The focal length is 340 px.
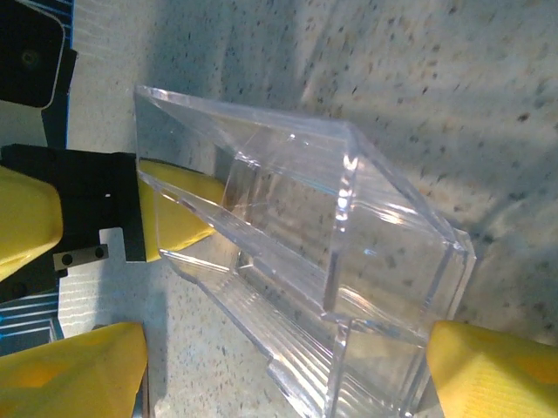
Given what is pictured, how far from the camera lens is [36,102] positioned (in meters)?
0.158

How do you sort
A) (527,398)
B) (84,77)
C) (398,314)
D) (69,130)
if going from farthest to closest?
(69,130)
(84,77)
(398,314)
(527,398)

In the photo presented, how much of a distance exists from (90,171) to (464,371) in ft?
0.618

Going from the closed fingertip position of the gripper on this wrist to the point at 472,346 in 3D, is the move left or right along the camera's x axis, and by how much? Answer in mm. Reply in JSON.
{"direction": "right", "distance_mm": 40}

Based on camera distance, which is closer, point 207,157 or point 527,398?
point 527,398

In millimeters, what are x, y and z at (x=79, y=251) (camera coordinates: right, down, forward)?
(-110, 21, 186)

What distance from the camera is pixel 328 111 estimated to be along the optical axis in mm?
134

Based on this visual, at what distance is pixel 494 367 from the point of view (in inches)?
2.56

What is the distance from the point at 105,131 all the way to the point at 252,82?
10.94 inches

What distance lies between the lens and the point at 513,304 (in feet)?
0.286

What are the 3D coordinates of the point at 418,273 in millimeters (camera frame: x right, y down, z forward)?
(41, 18, 102)

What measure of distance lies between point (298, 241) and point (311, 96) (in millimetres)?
61

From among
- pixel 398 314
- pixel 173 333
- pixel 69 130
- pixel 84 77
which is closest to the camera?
pixel 398 314

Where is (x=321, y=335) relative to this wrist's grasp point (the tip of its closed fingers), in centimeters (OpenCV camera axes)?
(1.5, 1.5, 4.3)

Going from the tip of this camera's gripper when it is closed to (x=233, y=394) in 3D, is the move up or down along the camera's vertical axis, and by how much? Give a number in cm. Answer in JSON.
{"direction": "down", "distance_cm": 6.5}

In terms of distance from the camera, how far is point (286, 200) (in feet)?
0.496

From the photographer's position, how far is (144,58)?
0.290 m

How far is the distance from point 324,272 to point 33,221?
0.312ft

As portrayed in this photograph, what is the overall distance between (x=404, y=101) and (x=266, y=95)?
0.074m

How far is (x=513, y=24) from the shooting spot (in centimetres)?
8.7

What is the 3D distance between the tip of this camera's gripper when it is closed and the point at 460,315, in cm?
5.1

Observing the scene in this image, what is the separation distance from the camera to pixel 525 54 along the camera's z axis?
3.37 inches

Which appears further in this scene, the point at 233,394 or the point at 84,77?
the point at 84,77

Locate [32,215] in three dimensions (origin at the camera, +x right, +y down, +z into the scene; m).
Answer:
(-0.062, 0.001, 0.084)

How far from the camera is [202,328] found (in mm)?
210

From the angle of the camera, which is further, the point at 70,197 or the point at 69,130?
the point at 69,130

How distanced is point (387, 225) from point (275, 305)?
0.075 metres
